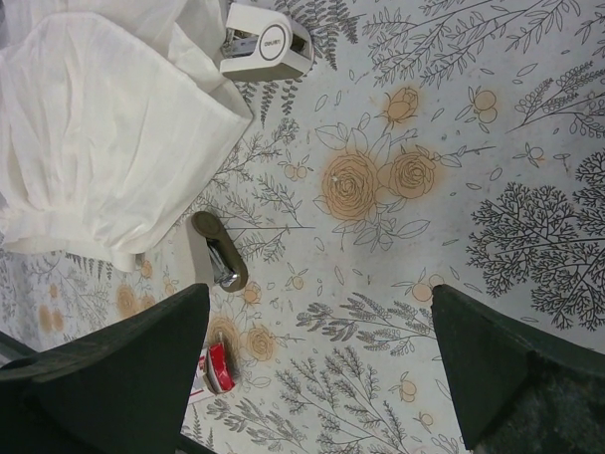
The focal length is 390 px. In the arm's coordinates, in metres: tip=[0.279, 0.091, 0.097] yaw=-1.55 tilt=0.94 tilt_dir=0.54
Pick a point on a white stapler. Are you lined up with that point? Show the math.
White stapler: pixel (269, 47)
Where the gripper would land if it went straight down: (411, 263)
Offset right in the image ≈ -0.079 m
Offset up in the image ≈ 0.128 m
Image right, in the arm's axes = (cos(yaw), sin(yaw)) = (cos(-1.55), sin(-1.55)) = (0.021, -1.000)
Image up, in the arm's axes = (-sin(yaw), cos(yaw)) = (1.000, 0.021)
Move = offset right × image right + offset up × image up = -0.079 × (0.021, -1.000) + 0.128 × (1.000, 0.021) = (0.126, 0.082) m
New position = tip + move = (0.279, 0.091) + (0.126, 0.082) = (0.405, 0.173) m
Length of the move = √(0.126² + 0.082²) = 0.150 m
Lined up (within 0.02 m)? 0.150 ≥ 0.02, so no
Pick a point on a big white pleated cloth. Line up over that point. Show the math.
Big white pleated cloth: pixel (122, 116)
Where the gripper would land if it went straight down: (411, 263)
Offset right in the image ≈ -0.223 m
Offset up in the image ≈ 0.104 m
Image right, in the arm's axes = (cos(yaw), sin(yaw)) = (cos(-1.55), sin(-1.55)) = (0.021, -1.000)
Image up, in the arm's axes = (-sin(yaw), cos(yaw)) = (1.000, 0.021)
Move = offset right × image right + offset up × image up = -0.223 × (0.021, -1.000) + 0.104 × (1.000, 0.021) = (0.099, 0.225) m
New position = tip + move = (0.279, 0.091) + (0.099, 0.225) = (0.378, 0.316) m
Length of the move = √(0.099² + 0.225²) = 0.246 m
Already lined up (within 0.02 m)? 0.246 ≥ 0.02, so no
